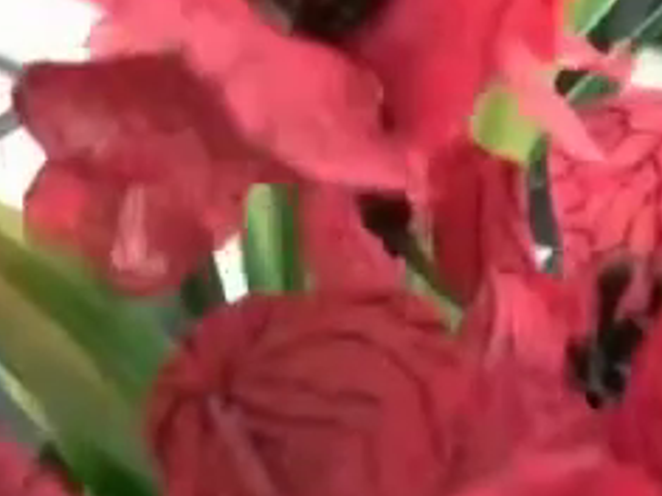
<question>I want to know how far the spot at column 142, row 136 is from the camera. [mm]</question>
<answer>Depth: 90 millimeters.</answer>
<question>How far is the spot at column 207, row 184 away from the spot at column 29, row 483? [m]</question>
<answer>I'd say 0.034 meters.</answer>
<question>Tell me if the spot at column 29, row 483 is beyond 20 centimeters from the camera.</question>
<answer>no</answer>
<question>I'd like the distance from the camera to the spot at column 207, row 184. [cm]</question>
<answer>Close to 9.0 centimeters.</answer>
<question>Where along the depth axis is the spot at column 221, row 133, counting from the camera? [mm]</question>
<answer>About 89 millimeters from the camera.</answer>
